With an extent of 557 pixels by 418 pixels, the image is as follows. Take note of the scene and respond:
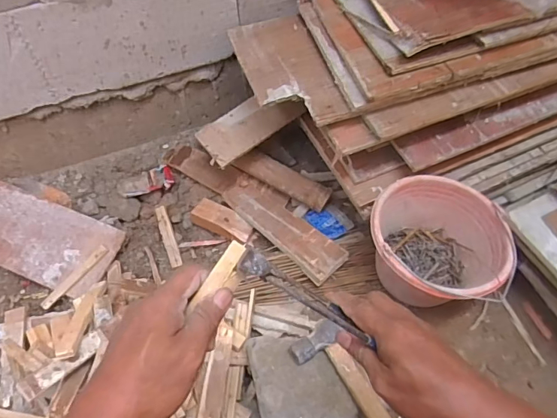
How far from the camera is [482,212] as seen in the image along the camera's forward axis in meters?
0.859

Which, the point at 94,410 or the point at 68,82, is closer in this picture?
the point at 94,410

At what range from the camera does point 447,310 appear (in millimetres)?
901

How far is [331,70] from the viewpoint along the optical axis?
33.23 inches

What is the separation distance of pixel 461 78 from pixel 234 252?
0.663 metres

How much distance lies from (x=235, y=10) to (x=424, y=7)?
38.0 cm

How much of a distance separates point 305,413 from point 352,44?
25.52 inches

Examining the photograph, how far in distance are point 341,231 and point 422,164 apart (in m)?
0.245

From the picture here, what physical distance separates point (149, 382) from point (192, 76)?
0.866 meters

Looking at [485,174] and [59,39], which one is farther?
[485,174]

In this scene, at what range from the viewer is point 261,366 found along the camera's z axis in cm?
73.3

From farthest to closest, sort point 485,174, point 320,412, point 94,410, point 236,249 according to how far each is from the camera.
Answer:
1. point 485,174
2. point 320,412
3. point 236,249
4. point 94,410

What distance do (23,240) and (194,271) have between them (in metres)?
0.764

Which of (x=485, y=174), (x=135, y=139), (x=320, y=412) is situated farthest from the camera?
(x=135, y=139)

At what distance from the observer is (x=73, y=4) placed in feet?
2.632

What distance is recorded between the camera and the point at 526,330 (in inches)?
34.56

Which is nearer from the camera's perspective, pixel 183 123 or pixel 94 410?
pixel 94 410

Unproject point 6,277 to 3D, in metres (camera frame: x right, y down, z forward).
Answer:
(-0.579, 0.146, 0.952)

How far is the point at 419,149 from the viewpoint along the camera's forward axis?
2.864 feet

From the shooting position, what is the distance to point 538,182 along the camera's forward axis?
1053mm

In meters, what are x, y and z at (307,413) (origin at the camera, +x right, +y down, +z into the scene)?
(0.045, 0.316, 0.693)

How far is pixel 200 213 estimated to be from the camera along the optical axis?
0.998m

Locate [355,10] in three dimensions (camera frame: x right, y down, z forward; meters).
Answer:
(0.152, -0.390, 0.876)
